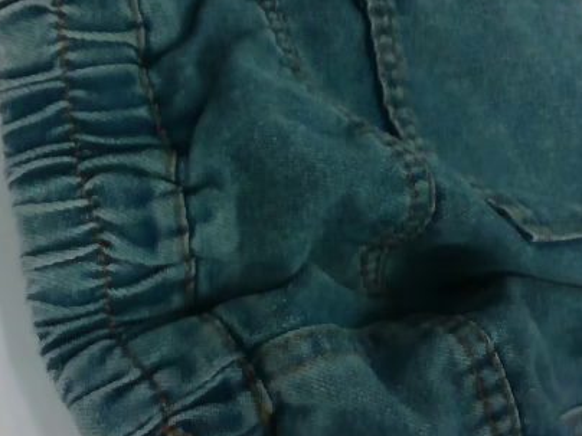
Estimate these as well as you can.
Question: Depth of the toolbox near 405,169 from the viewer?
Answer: The camera can't see the toolbox from here.

Question: Determine the distance from the spot at 360,120 to the spot at 356,135.
Answer: Approx. 1.2 centimetres.

Question: Compute the norm of the vector from the spot at 405,225 to the spot at 33,98.
Answer: Approx. 10.9 centimetres.

Question: Report the depth value at the waist near 87,248.
Answer: Approx. 22.1 centimetres.

